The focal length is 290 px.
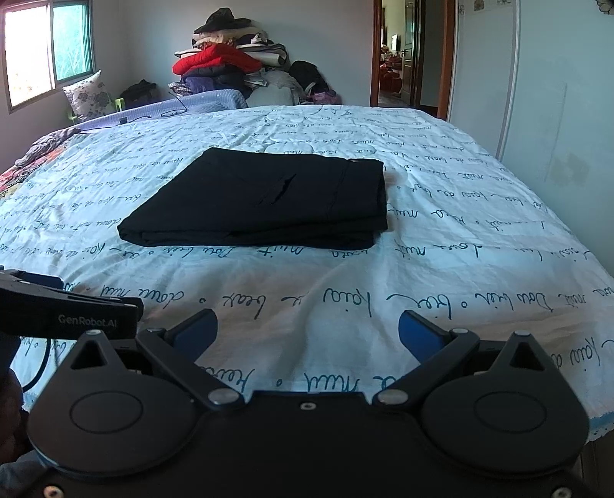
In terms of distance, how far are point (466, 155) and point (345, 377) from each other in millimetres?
485

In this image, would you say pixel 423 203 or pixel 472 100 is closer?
pixel 423 203

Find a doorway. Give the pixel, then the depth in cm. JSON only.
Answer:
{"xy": [399, 57], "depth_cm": 347.5}

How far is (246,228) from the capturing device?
242mm

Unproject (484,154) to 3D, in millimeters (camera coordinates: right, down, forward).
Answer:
(364, -195, 473)

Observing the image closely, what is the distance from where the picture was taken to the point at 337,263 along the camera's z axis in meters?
0.226

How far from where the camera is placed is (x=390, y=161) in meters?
0.422

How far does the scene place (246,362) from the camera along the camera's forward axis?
0.527 feet

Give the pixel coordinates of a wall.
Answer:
[556, 115]

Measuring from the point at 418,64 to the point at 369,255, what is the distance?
423.0 cm

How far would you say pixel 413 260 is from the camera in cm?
22.5

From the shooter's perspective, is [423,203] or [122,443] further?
[423,203]

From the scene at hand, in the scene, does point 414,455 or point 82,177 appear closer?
point 414,455

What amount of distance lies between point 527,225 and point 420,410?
33.3cm

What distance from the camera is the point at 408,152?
45.6cm

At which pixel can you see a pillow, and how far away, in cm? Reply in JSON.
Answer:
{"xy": [86, 94], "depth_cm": 162.4}

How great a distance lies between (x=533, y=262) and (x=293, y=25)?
8.846 feet

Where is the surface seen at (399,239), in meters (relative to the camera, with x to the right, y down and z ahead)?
(0.085, -0.009, 0.249)

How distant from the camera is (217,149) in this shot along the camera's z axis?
41.4cm

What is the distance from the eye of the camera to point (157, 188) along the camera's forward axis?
377mm
